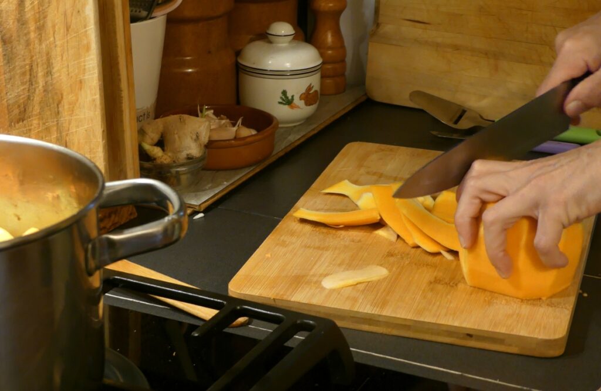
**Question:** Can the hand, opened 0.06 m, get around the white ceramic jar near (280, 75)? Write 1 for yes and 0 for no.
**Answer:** 0

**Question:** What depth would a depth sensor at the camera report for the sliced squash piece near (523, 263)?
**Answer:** 1.03 m

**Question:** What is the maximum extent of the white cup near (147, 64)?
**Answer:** 0.12 m

